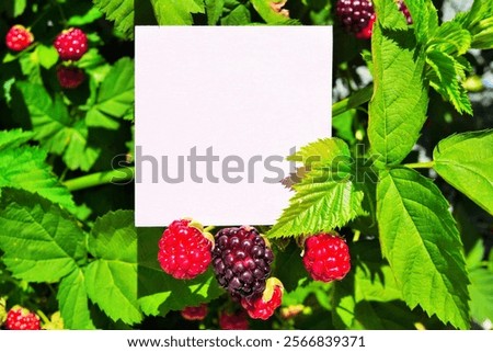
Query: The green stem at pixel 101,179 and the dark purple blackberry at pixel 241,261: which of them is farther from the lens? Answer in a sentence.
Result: The farther one is the green stem.
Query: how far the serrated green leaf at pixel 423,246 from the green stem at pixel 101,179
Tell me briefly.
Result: Best guess: 0.166 metres.
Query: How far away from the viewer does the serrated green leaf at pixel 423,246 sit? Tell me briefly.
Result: About 0.357 metres from the camera.
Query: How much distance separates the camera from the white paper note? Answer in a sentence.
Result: It's roughly 0.385 metres from the lens.
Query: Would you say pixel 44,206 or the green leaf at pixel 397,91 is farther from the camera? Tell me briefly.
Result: Pixel 44,206, by depth.
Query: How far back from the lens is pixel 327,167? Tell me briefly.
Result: 0.361 metres or so.
